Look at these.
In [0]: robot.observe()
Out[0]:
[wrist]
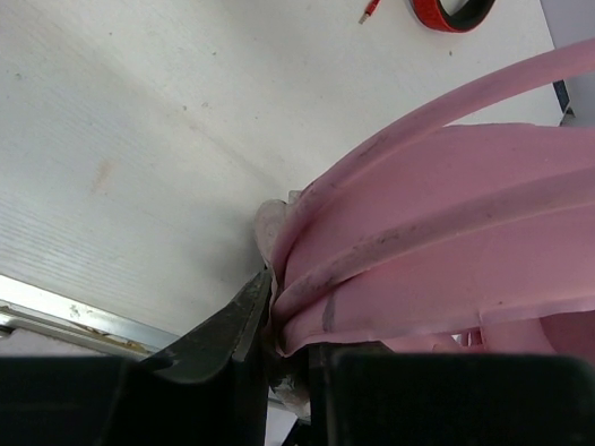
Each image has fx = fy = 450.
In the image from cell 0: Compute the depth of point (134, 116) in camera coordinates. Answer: That's 0.371 metres.
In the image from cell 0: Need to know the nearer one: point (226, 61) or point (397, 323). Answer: Point (397, 323), by the look of it.
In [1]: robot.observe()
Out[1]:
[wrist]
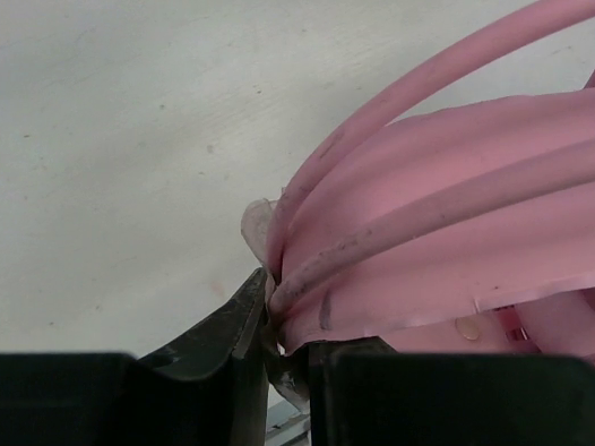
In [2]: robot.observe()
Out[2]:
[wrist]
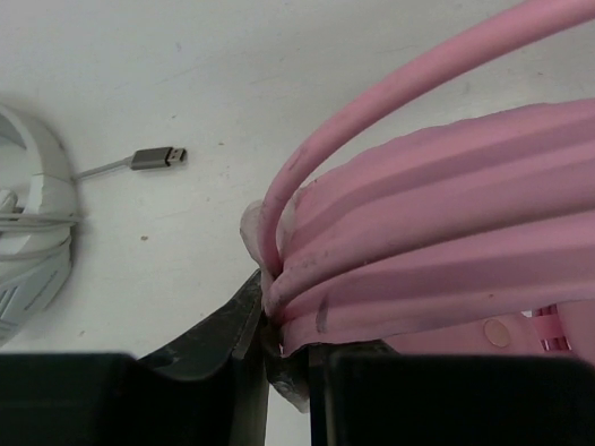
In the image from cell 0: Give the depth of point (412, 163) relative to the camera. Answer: Approximately 0.094 metres.
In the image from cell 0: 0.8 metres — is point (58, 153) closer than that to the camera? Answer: yes
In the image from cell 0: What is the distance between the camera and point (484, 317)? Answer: 0.075 metres from the camera.
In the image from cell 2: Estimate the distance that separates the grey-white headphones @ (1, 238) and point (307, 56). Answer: Estimated: 0.259 metres.
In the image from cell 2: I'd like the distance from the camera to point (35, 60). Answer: The camera is 0.396 metres from point (35, 60).
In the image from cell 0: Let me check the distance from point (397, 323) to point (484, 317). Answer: 0.015 metres
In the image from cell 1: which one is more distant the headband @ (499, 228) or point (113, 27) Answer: Point (113, 27) is more distant.
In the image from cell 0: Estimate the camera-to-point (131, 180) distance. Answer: It's about 0.383 metres away.
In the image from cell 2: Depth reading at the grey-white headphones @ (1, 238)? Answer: It's roughly 0.332 metres from the lens.
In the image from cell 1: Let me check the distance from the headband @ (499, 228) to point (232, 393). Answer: Estimated: 0.058 metres.
